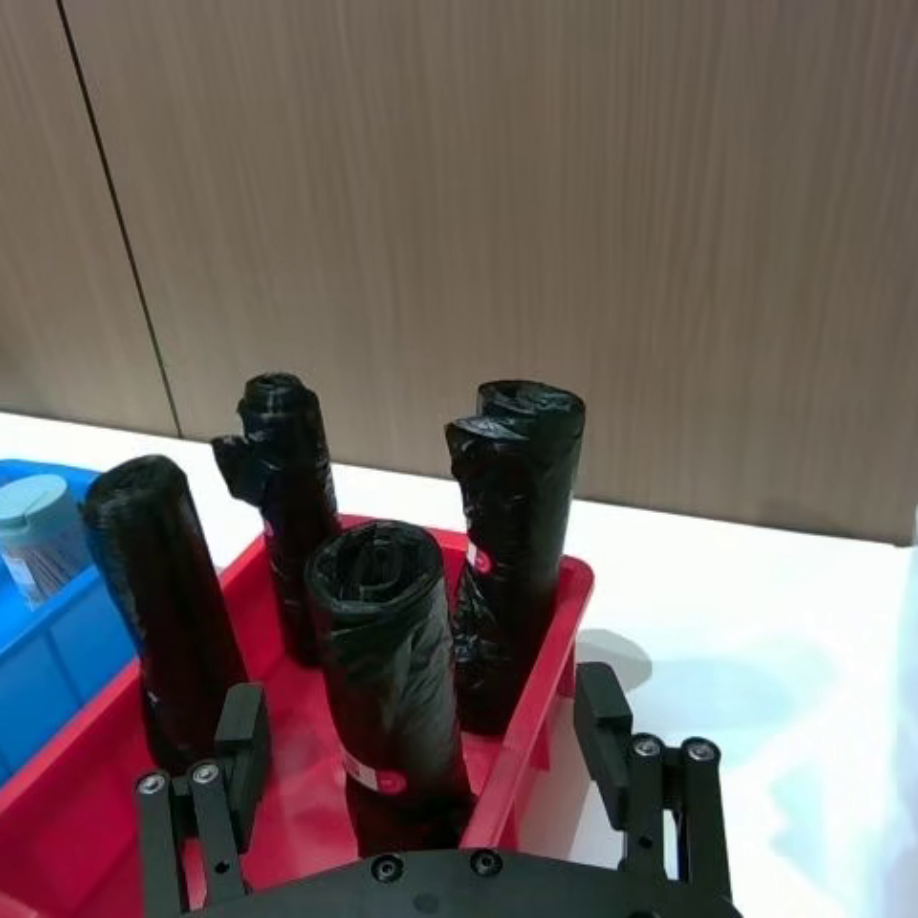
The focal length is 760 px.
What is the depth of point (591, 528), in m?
0.52
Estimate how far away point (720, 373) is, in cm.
46.4
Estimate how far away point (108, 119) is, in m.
0.56
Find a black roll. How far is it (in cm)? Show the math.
Position in the image: (375, 582)
Endpoints: (328, 694), (451, 679)
Span in pixels = √((451 - 328)² + (694 - 679)²) = 124 px
Physical span ≈ 3.9 cm
Depth = focal length · physical span / span in pixels = 760 · 3.9 / 124 = 23.9 cm
